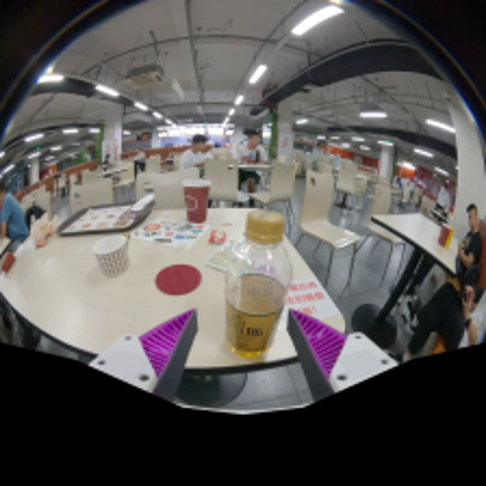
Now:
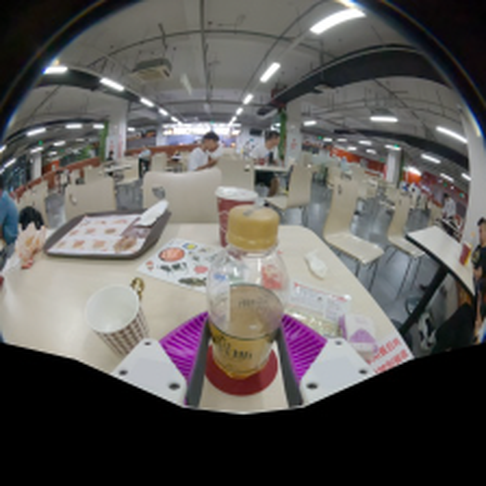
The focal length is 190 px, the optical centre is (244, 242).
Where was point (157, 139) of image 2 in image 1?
[152, 142]
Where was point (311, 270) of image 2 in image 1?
hidden
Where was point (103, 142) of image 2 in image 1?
[99, 146]
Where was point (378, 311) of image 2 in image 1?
[300, 262]
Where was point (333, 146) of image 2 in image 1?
[327, 144]
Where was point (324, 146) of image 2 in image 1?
[317, 144]
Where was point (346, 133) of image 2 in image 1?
[338, 130]
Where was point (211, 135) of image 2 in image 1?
[199, 137]
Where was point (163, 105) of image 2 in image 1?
[157, 108]
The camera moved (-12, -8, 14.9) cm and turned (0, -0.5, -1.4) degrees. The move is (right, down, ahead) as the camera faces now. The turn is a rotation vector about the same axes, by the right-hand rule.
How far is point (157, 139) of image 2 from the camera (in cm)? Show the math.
In image 1: (152, 142)
Lens distortion: too large to triangulate
Estimated depth: about 599.3 cm
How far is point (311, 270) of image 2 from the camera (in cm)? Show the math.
In image 1: hidden, so can't triangulate
Estimated depth: about 38.0 cm
